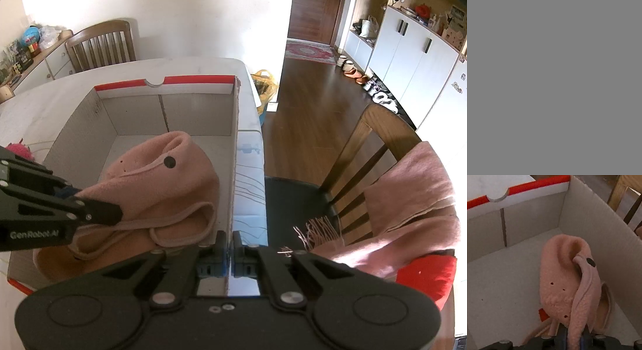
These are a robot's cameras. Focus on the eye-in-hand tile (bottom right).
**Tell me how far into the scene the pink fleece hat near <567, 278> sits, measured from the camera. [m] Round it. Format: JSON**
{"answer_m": 0.16}

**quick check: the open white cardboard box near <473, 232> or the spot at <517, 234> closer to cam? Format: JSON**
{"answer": "open white cardboard box near <473, 232>"}

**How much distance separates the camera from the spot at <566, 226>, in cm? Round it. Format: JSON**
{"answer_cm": 30}

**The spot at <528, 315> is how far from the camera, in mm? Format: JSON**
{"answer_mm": 237}

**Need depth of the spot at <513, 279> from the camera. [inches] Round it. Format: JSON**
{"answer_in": 10}

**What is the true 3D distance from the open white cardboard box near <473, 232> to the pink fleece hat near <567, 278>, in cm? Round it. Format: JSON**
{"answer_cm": 15}

